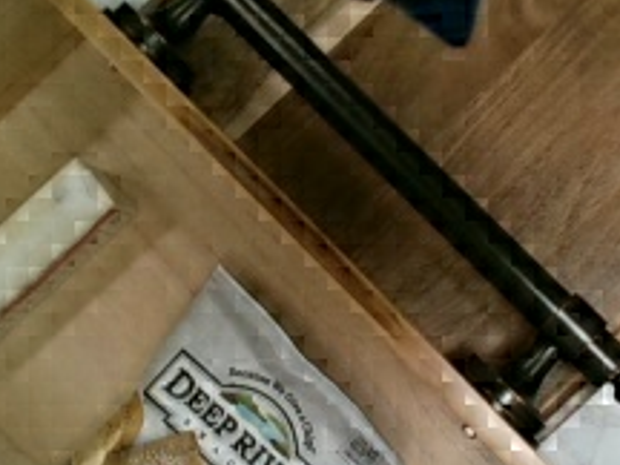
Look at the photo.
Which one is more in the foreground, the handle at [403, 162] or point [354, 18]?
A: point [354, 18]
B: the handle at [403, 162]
B
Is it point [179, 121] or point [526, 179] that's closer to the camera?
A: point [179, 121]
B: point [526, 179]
A
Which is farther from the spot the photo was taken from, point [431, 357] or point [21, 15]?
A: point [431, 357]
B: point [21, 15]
B
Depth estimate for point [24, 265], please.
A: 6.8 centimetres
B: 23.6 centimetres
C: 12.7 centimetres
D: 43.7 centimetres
D
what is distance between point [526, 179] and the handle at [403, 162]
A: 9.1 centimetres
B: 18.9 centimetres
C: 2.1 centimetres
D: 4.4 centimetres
A
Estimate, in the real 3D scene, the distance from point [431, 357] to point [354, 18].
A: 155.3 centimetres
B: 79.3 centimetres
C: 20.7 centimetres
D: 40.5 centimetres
C
